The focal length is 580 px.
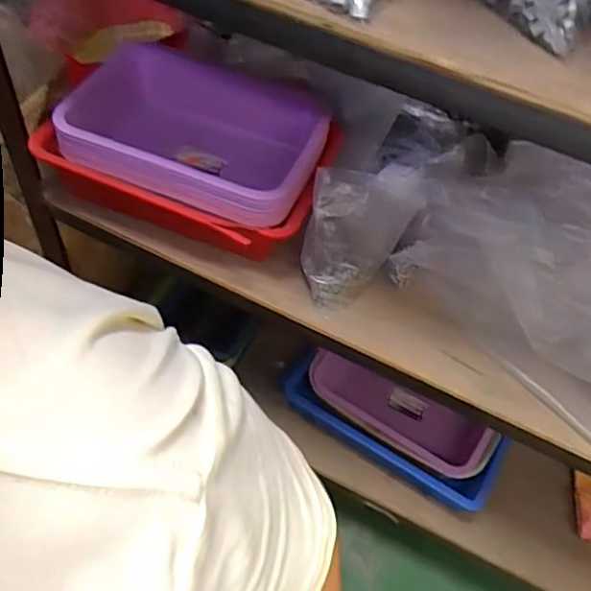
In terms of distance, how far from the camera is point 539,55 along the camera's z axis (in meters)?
0.429

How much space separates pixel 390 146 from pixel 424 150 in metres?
0.048

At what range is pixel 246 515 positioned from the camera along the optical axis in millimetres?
213

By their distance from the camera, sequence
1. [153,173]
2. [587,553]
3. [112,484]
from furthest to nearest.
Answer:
[587,553]
[153,173]
[112,484]

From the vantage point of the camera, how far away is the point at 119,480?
0.154 m

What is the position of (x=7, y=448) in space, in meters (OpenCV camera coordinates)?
(-0.072, 0.038, 0.145)

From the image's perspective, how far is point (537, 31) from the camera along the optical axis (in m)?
0.433

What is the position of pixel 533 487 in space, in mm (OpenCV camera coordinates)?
(413, 333, 1007)

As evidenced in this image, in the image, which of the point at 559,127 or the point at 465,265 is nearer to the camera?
the point at 559,127

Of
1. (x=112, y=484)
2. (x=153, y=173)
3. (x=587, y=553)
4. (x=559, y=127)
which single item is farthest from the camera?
(x=587, y=553)

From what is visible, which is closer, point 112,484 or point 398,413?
point 112,484

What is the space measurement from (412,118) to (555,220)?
0.244 meters

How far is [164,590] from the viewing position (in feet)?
0.562

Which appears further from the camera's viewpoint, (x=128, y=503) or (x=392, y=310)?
(x=392, y=310)

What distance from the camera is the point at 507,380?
0.681 meters

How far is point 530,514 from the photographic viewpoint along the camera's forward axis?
983 millimetres

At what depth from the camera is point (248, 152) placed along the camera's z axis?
85.2 cm

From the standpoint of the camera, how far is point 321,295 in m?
0.718

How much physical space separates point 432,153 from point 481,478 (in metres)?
0.509

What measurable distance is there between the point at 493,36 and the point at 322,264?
1.121ft

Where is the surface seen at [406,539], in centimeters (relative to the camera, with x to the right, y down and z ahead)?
(21.3, 47.0, 112.0)

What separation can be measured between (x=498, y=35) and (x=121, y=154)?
1.375 ft

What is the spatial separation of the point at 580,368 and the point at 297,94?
491 mm
